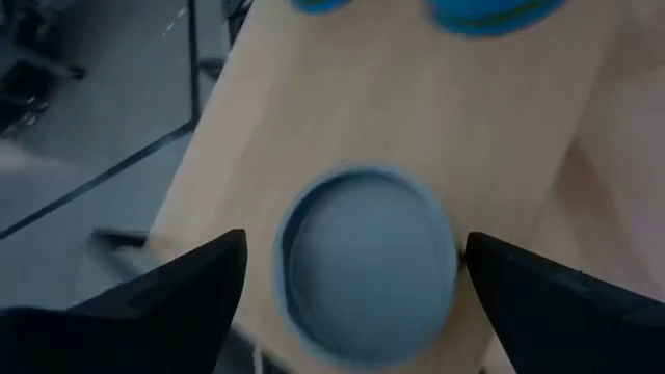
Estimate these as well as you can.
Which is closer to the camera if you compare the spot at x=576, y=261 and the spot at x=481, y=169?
the spot at x=481, y=169

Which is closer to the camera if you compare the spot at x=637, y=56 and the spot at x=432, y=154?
the spot at x=432, y=154

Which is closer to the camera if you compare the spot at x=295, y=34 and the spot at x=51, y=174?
the spot at x=295, y=34

